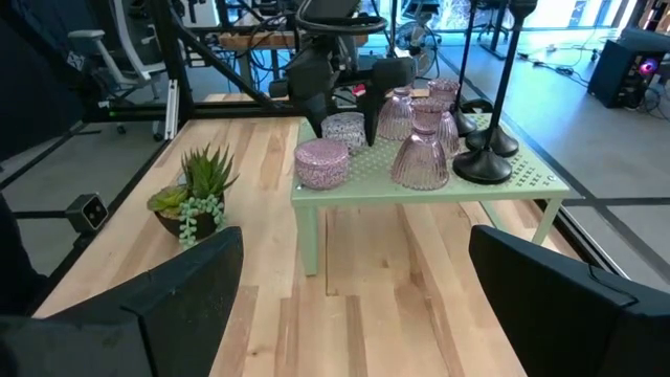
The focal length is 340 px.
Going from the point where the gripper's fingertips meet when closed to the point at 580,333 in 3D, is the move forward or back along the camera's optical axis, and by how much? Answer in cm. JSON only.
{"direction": "back", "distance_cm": 4.2}

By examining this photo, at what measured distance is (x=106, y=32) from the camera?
97.78 inches

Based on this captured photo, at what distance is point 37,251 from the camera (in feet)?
5.449

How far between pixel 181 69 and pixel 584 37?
4.648 m

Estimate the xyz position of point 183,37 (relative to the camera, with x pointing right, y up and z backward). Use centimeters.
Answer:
(-34.6, 35.0, -78.1)

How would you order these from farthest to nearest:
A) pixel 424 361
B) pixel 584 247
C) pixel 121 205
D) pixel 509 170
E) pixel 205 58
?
pixel 205 58
pixel 121 205
pixel 584 247
pixel 509 170
pixel 424 361

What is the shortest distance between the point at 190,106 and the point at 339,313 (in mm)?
701

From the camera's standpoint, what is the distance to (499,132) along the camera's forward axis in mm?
448

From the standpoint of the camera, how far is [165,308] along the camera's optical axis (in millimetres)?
63

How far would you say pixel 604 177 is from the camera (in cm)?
204.7

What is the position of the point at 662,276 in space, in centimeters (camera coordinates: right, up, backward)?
(141.5, -38.2, -144.4)

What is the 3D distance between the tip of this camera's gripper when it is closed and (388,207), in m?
0.482

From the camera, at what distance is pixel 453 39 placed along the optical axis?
3.704m

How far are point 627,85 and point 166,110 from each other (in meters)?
3.362

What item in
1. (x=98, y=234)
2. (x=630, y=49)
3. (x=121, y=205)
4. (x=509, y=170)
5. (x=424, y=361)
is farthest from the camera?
(x=630, y=49)

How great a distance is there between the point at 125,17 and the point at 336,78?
8.741 ft

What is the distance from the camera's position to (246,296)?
0.438 metres

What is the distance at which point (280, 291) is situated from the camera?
0.445 meters

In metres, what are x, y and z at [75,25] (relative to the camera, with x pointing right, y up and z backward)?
(-1.851, 1.170, -2.416)

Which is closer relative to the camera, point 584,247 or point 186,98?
point 584,247

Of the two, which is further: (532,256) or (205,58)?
(205,58)

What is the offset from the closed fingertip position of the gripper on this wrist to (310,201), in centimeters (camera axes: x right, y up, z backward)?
(-3.6, 0.3, -27.3)

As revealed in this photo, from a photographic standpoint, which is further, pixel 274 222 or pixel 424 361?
pixel 274 222

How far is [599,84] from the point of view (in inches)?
113.39

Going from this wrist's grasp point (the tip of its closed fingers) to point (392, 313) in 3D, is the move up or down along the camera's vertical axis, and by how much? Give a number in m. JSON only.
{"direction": "down", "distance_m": 0.136}

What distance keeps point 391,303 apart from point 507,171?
0.214 metres
